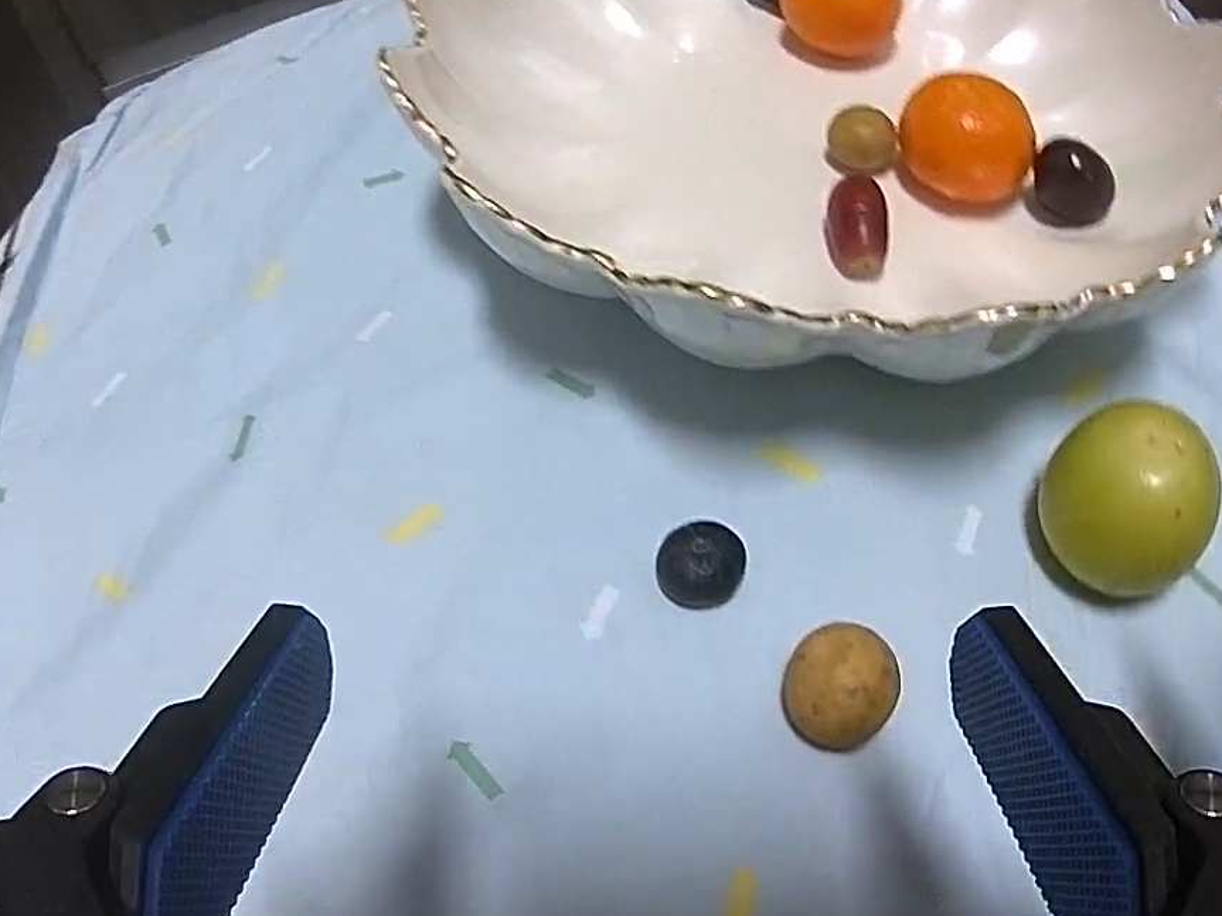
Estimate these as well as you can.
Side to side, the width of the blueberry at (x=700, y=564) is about 21 millimeters.
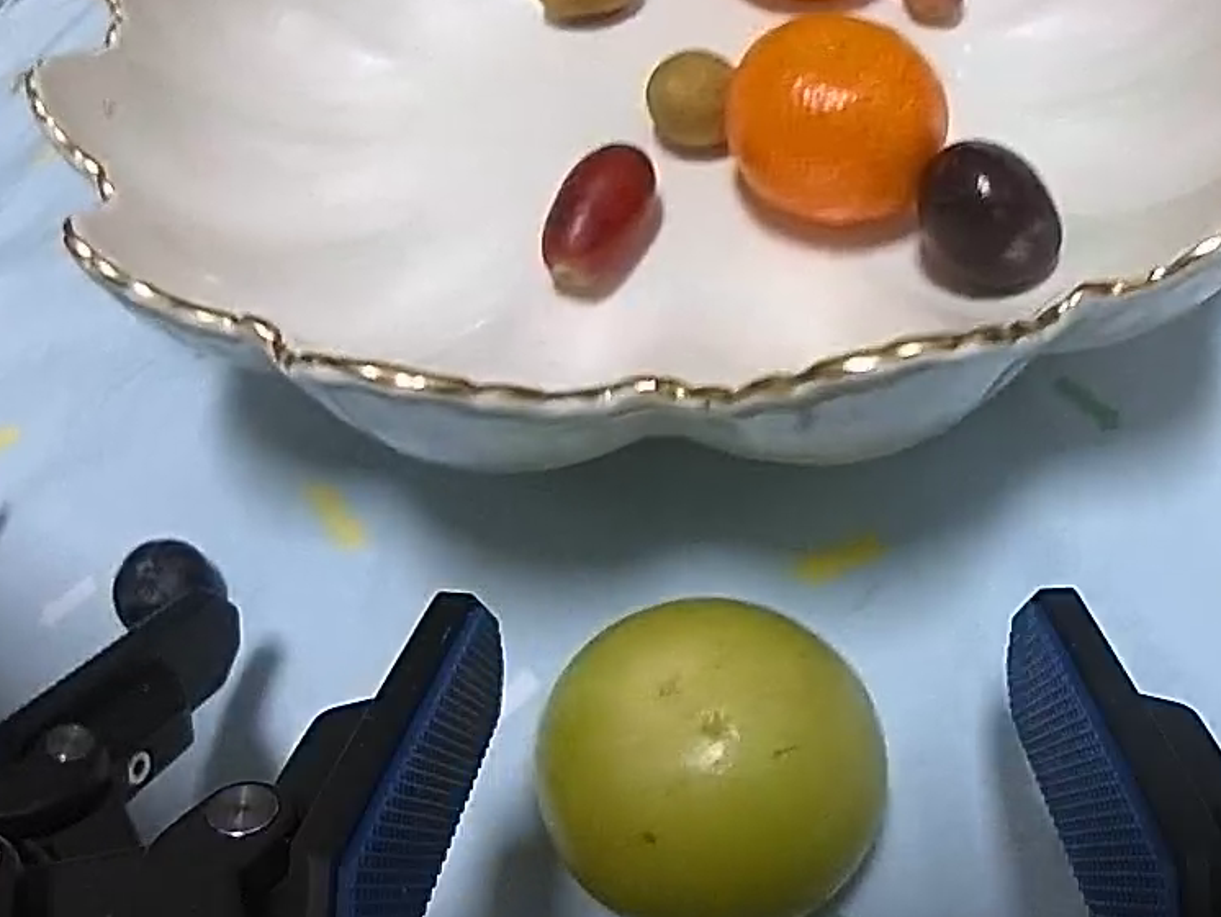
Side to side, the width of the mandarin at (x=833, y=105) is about 43 millimeters.
